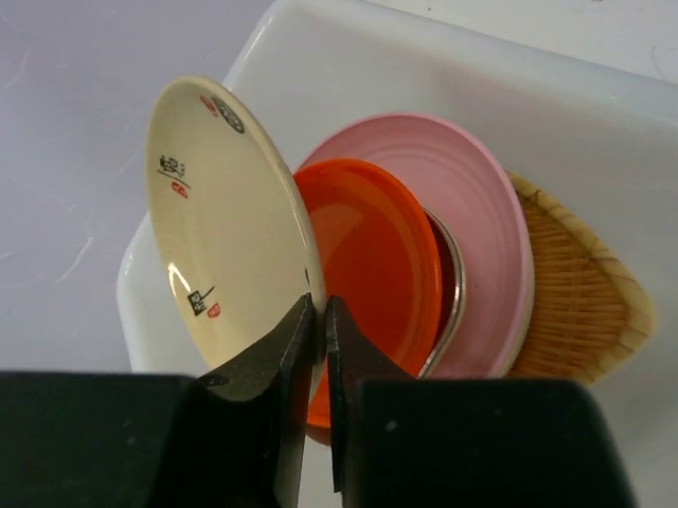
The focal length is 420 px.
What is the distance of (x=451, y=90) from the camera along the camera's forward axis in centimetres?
29.6

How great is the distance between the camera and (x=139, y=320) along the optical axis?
0.349m

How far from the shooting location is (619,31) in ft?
0.875

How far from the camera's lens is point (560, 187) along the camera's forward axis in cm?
23.5

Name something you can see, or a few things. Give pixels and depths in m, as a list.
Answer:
- pink plate [482,212]: 0.211 m
- red-orange plate [371,266]: 0.218 m
- tan woven fan-shaped plate [577,291]: 0.196 m

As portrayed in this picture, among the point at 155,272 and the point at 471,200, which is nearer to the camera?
the point at 471,200

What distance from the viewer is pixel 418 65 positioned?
311 mm

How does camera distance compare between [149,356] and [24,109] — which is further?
[24,109]

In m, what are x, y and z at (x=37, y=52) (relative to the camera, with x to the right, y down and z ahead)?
(-0.258, -0.178, 0.351)

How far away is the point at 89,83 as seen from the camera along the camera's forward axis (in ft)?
1.248

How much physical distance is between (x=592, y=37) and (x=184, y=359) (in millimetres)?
377

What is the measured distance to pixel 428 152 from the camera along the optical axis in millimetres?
239

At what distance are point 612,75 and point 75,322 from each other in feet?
1.735

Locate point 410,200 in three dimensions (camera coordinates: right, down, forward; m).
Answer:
(0.034, -0.029, 0.200)

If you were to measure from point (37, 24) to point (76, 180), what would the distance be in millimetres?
133

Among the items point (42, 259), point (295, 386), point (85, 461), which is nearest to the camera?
point (85, 461)

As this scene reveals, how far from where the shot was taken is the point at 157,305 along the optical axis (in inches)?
14.56

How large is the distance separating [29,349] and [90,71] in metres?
0.293
